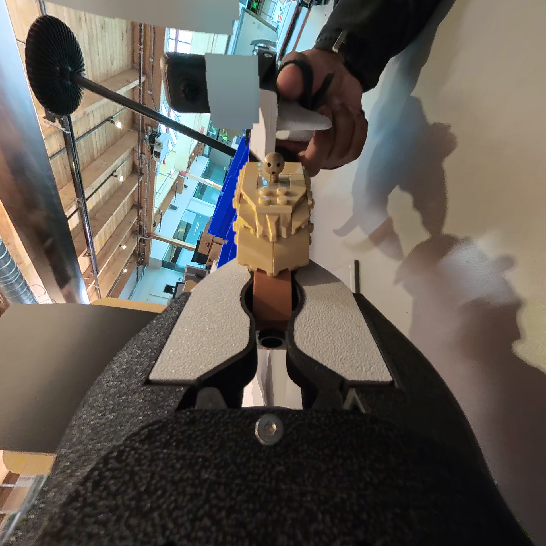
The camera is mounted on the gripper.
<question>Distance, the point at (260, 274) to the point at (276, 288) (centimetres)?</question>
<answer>0.9 cm.</answer>
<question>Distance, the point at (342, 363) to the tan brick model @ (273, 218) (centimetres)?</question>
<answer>6.1 cm.</answer>
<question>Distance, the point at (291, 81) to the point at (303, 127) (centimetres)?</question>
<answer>3.7 cm.</answer>
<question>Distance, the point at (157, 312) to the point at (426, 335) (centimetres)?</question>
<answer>58.8 cm.</answer>
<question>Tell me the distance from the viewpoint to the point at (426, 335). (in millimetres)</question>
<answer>150 mm.</answer>
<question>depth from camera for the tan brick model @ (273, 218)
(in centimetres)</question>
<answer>9.7 cm.</answer>
